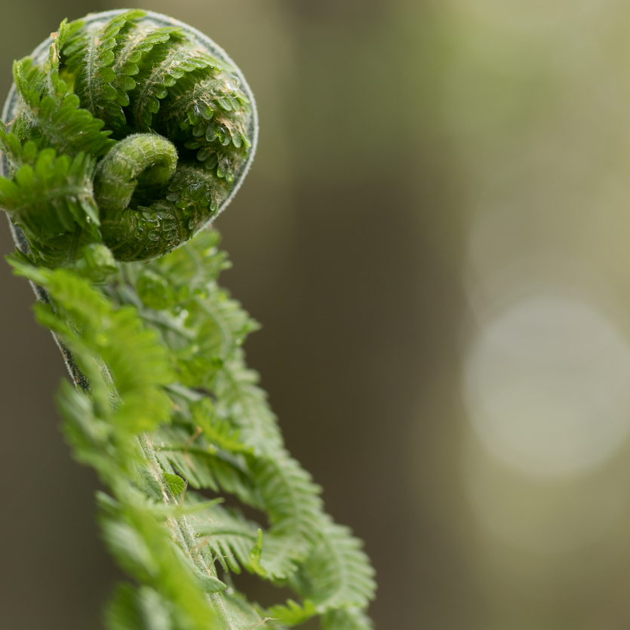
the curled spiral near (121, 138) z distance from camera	11.4 centimetres
